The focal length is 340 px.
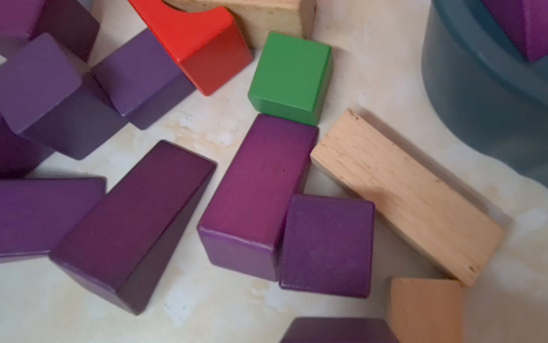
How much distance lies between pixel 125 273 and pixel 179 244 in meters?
0.025

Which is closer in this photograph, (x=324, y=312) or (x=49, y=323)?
(x=324, y=312)

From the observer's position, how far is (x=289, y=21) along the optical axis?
0.144 m

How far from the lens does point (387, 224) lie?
4.93 inches

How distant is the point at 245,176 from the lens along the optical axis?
5.33 inches

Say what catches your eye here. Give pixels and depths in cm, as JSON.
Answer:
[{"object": "bin", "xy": [529, 132], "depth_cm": 9.0}]

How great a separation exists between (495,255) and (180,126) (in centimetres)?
14.6

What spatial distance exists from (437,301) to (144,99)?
13.8 centimetres

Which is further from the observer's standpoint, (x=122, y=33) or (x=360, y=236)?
(x=122, y=33)

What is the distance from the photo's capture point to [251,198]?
0.129 m

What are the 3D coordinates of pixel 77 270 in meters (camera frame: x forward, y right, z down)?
(0.130, -0.065, 0.032)

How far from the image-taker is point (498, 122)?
0.097 m

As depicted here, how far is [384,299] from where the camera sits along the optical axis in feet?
0.414

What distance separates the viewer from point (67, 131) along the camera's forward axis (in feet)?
0.506

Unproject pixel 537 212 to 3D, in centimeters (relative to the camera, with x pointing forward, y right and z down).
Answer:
(12.2, 10.8, 1.6)

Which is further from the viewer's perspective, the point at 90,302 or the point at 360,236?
the point at 90,302

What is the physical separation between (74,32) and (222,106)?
0.245 ft

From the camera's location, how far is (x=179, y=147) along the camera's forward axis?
0.161m
